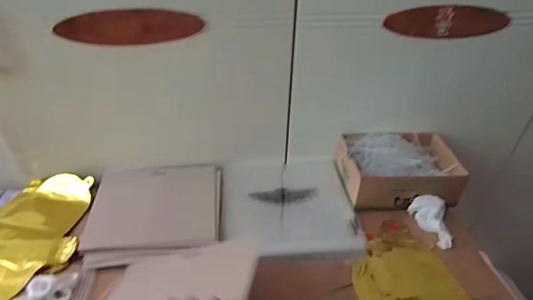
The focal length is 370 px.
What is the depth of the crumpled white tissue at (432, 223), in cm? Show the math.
Edges: (411, 202), (452, 245)
Actual span ~ 9.2 cm
Apparent span = sqrt((452 - 411)**2 + (245 - 202)**2) = 59 px
Distance from the camera = focal length * actual span / apparent span = 370 * 9.2 / 59 = 57.7 cm
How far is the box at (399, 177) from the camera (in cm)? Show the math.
Edges: (338, 171), (467, 171)
Actual span ~ 22.1 cm
Apparent span = 467 - 338 = 129 px
Distance from the camera = focal length * actual span / apparent span = 370 * 22.1 / 129 = 63.4 cm
